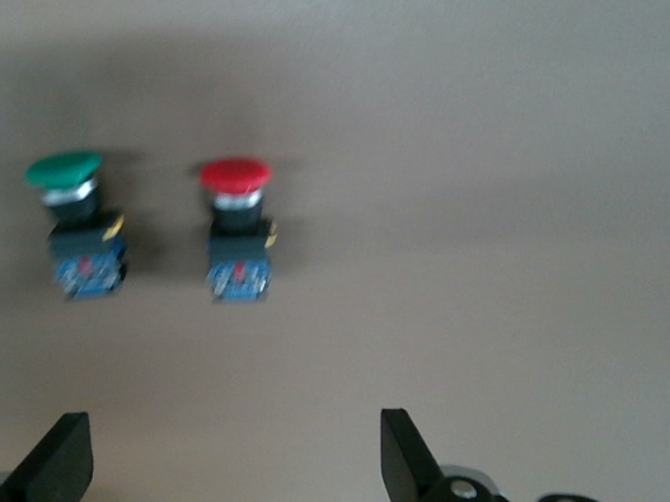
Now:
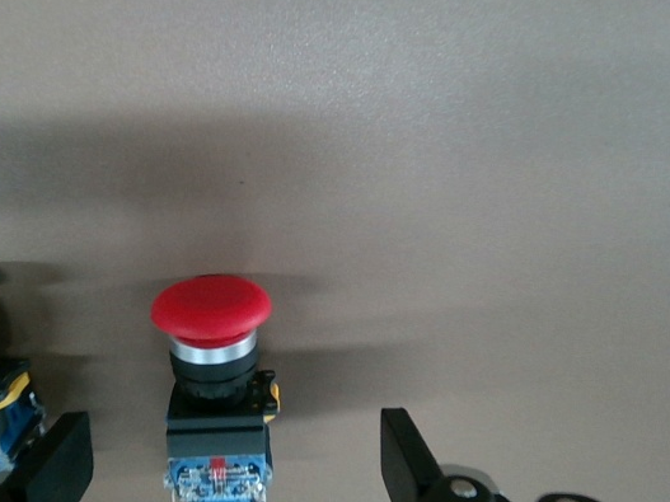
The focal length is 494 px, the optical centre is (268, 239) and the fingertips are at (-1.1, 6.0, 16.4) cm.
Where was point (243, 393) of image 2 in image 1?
[254, 227]
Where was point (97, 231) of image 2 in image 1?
[163, 128]
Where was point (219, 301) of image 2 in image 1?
[238, 169]
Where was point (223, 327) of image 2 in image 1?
[241, 183]
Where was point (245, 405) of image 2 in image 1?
[255, 232]
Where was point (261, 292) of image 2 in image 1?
[264, 166]
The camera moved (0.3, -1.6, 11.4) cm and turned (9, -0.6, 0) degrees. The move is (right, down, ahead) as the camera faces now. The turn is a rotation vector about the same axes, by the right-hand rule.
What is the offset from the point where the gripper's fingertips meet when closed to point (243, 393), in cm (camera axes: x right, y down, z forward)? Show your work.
In image 1: (254, 227)
Lens distortion: small
Without the rotation = (254, 227) rotated by (-9, 0.6, 0) degrees = (259, 305)
Disparity in y = 305 - 393 = -88 px
Pixels from centre = 305 - 239 = 66 px
Depth = (focal length * move down - pixels from centre * move ahead) / disparity = (494 * (-1.6) - 66 * 11.4) / (-88) = (-790.4 - 752.4) / (-88) = -1542.8 / (-88) = 17.5 cm
Right of the camera = (x - centre x) * depth / focal length = (243 - 268) * 17.5 / 494 = -0.9 cm
Down from the camera = (y - centre y) * depth / focal length = (393 - 239) * 17.5 / 494 = 5.5 cm
Offset = (right, down, depth) - fingertips = (-0.9, 5.5, 17.5) - (-1.1, 6.0, 16.4) = (0.2, -0.5, 1.1) cm
Between the fingers? maybe
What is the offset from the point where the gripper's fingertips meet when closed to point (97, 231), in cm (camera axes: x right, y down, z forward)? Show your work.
In image 1: (163, 128)
Lens distortion: small
Without the rotation = (163, 128) rotated by (-9, 0.6, 0) degrees = (171, 208)
Disparity in x = 171 - 97 = 74 px
Pixels from centre = 171 - 268 = -97 px
Depth = (focal length * move right - pixels from centre * move ahead) / disparity = (494 * 0.3 - (-97) * 11.4) / 74 = (148.2 - (-1105.8)) / 74 = 1254 / 74 = 16.9 cm
Right of the camera = (x - centre x) * depth / focal length = (97 - 268) * 16.9 / 494 = -5.8 cm
Down from the camera = (y - centre y) * depth / focal length = (231 - 239) * 16.9 / 494 = -0.3 cm
Offset = (right, down, depth) - fingertips = (-5.8, -0.3, 16.9) - (-1.1, 6.0, 16.4) = (-4.7, -6.3, 0.5) cm
Between the fingers? no
